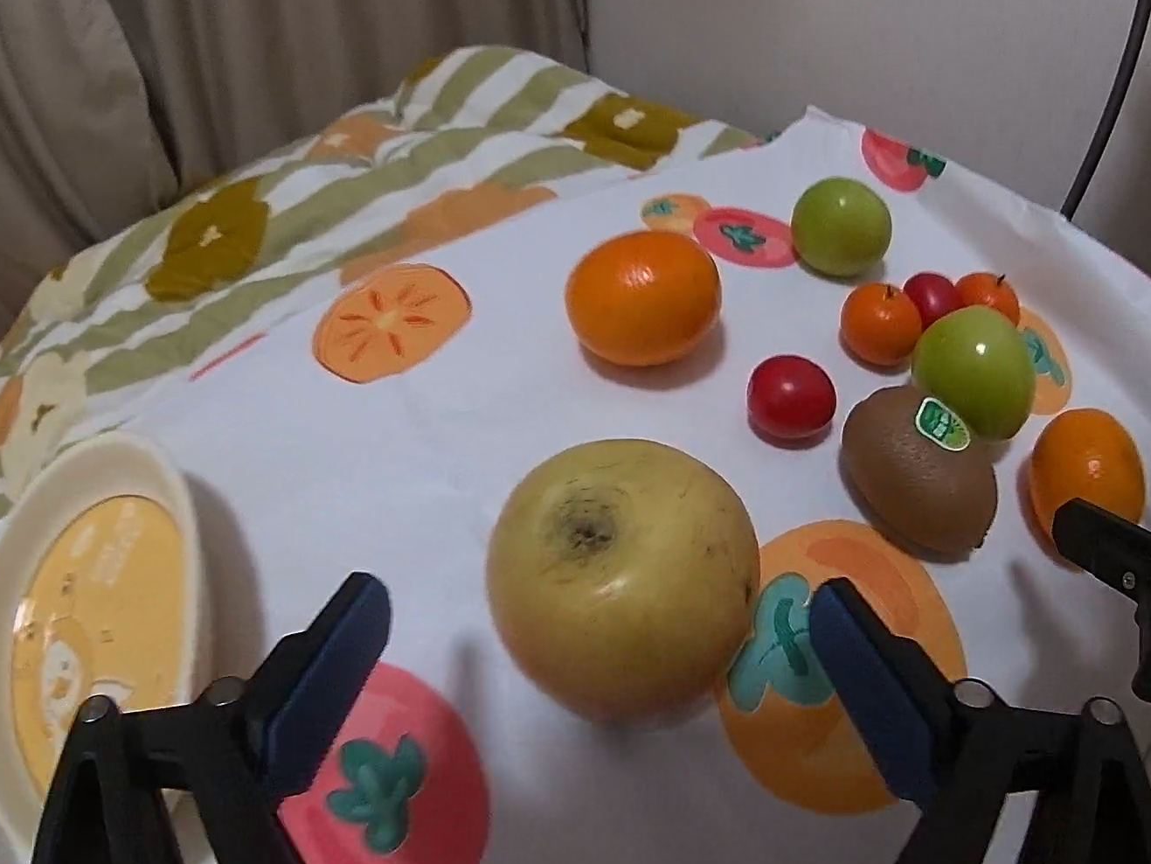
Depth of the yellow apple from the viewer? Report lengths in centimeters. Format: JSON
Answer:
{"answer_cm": 10.7}
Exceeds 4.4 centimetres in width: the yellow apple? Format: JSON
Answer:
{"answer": true}
